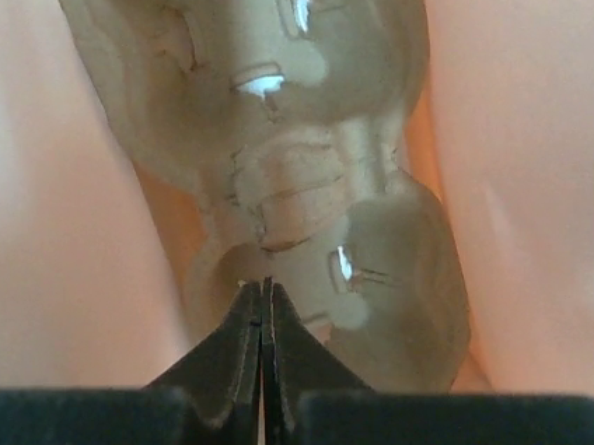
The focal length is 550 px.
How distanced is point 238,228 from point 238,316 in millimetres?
133

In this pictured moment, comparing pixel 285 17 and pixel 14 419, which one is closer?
pixel 14 419

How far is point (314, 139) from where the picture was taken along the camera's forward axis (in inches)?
9.44

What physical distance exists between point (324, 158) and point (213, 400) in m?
0.178

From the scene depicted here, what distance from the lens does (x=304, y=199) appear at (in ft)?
0.791

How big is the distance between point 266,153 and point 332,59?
48 millimetres

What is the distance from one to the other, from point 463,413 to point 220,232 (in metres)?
0.215

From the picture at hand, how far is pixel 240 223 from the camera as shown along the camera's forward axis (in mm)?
244

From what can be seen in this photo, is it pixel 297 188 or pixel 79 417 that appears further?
pixel 297 188

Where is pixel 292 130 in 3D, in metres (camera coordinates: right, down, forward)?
(-0.002, -0.040, 0.239)

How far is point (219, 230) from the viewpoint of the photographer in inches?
9.58

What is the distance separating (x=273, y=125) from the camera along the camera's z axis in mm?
240

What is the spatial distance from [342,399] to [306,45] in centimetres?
21.9

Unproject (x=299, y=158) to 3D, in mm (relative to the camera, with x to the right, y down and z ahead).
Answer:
(1, -28, 239)

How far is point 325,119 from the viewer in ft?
0.784

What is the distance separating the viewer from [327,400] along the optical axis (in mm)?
34

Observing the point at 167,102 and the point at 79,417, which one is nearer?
the point at 79,417

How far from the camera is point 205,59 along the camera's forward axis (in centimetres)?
24.0

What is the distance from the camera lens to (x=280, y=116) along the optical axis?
0.240 meters

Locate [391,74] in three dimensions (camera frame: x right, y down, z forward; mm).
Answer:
(39, -62, 233)
